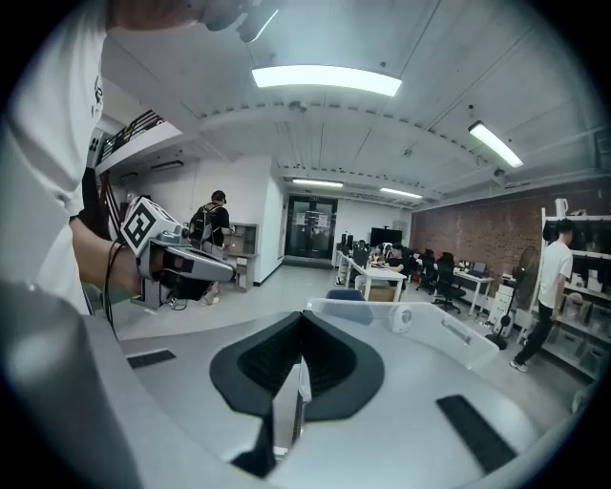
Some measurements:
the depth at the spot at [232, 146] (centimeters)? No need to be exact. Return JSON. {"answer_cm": 242}
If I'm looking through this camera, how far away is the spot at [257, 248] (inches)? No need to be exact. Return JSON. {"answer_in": 112}
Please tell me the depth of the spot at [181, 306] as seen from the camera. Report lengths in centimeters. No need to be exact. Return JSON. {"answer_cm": 162}
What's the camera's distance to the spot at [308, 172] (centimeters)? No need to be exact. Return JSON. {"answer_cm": 348}
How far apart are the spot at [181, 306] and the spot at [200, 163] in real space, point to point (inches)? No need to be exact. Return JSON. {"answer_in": 125}
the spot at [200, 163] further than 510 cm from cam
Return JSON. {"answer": false}
